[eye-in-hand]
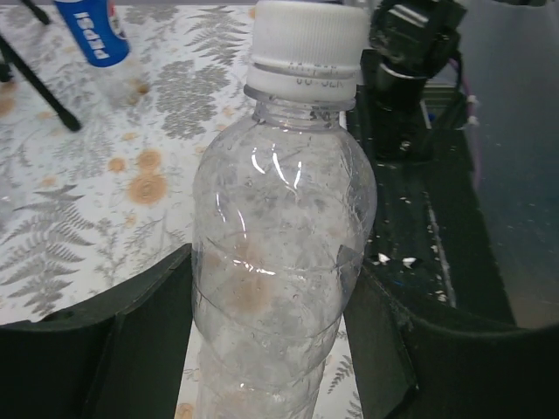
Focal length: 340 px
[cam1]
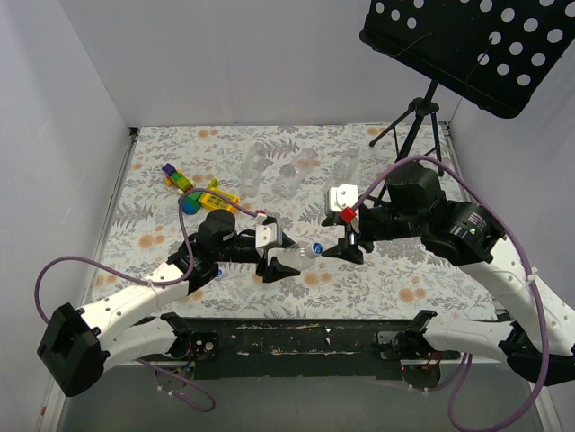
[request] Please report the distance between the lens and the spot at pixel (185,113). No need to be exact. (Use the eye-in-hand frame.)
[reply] about 0.45m
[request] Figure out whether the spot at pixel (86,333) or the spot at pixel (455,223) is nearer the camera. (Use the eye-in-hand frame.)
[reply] the spot at pixel (86,333)
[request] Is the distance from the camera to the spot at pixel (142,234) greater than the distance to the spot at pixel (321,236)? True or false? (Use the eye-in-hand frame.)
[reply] true
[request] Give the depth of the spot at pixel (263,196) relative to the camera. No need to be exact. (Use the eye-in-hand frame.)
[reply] about 0.10m
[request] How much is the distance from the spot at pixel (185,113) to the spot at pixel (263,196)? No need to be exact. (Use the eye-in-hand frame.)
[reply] about 0.40m
